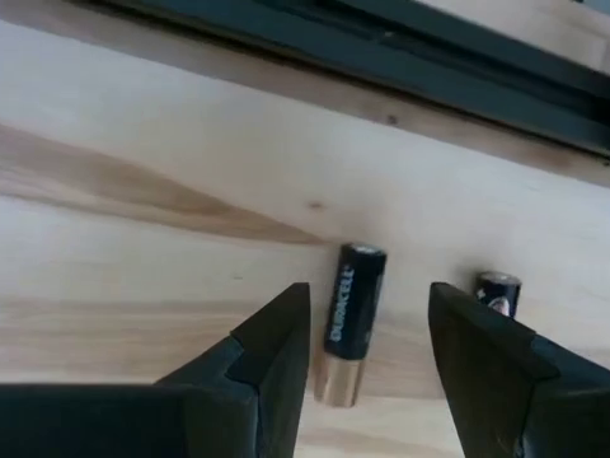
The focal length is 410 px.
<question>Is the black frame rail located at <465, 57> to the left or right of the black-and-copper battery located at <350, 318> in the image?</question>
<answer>Right.</answer>
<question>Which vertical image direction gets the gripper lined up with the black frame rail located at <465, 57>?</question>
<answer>Up.</answer>
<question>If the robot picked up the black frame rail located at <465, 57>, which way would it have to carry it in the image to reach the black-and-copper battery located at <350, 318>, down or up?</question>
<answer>Down.</answer>
